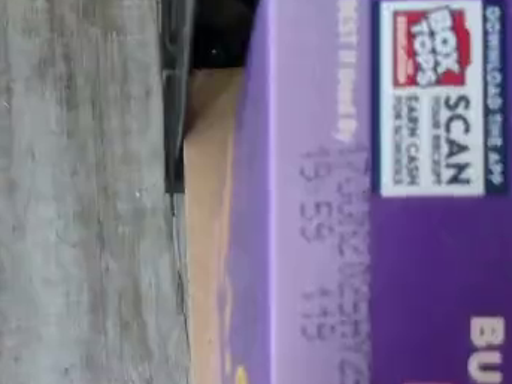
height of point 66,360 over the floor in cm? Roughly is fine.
0cm

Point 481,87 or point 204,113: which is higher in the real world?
Point 481,87

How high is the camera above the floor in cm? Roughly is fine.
38cm

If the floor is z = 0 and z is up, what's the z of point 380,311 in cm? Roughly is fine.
27cm

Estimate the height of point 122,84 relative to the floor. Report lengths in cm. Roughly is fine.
0cm

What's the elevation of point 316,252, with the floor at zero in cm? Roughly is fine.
27cm

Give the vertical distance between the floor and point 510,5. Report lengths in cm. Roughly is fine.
28cm

